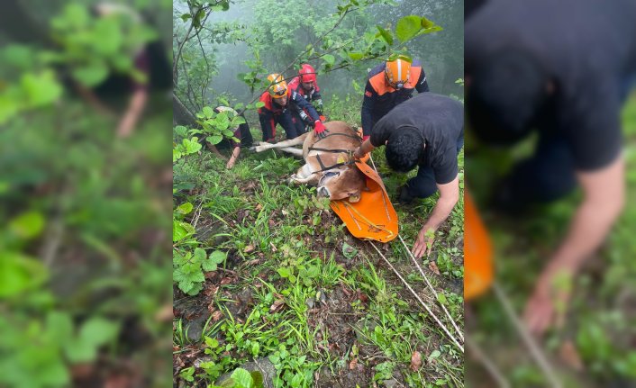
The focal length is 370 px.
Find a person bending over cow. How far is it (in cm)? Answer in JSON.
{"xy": [422, 148], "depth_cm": 251.9}
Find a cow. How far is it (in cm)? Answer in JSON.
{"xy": [326, 161], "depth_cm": 310.5}
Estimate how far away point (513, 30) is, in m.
0.638
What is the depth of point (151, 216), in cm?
68.5
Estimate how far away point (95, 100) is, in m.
0.646
